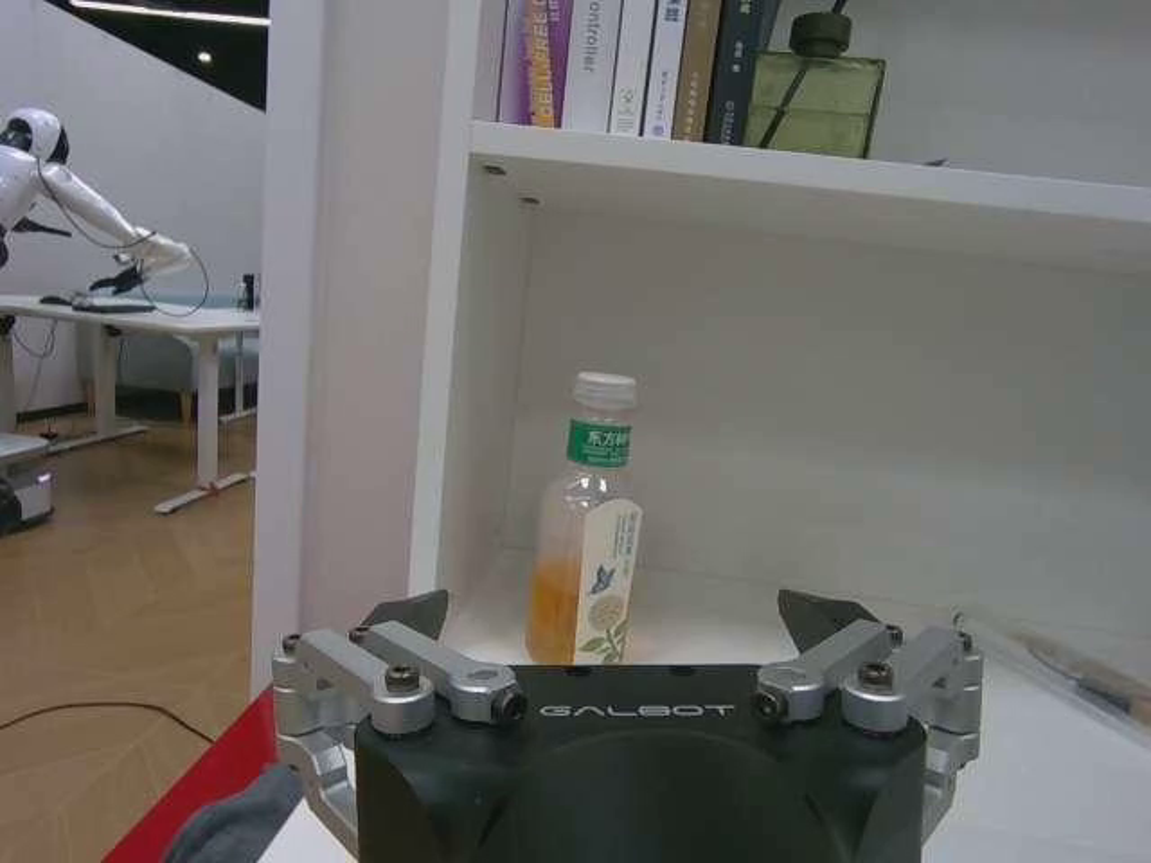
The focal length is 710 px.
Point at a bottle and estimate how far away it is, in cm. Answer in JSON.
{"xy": [587, 545], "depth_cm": 45.1}
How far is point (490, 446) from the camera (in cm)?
58.8
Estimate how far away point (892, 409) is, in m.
0.644
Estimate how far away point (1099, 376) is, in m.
0.620
